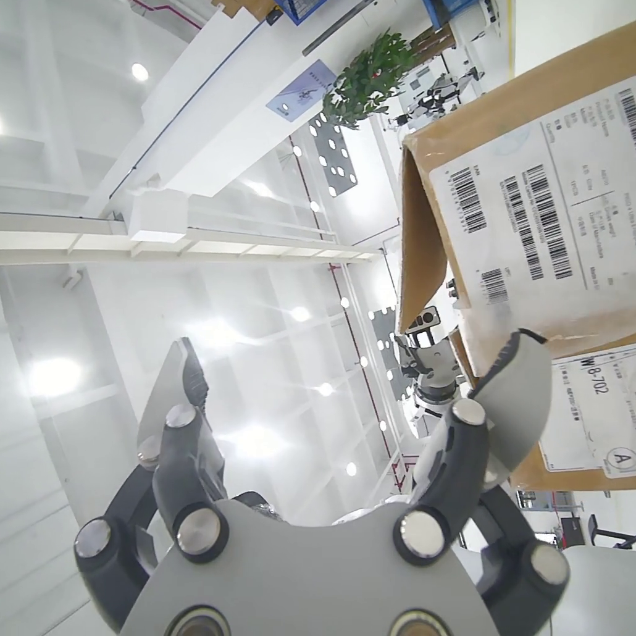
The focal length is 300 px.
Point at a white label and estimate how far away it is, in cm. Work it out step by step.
Pixel: (567, 202)
Edge pixels: (533, 121), (586, 291)
Size in pixels = √((586 − 533)² + (291 − 121)²) = 178 px
Physical size ≈ 8.7 cm
Distance from the camera = focal length × physical size ÷ size in pixels = 300 × 8.7 ÷ 178 = 14.7 cm
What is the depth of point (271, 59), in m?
2.698
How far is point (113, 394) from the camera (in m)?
3.822
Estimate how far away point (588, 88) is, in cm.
12.7
